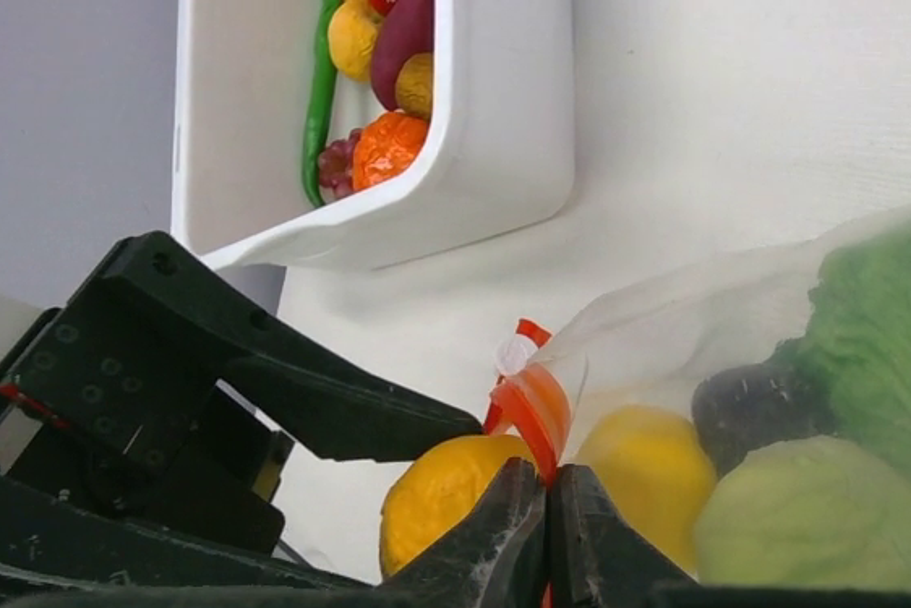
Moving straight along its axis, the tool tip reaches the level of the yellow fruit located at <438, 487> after 0.021 m.
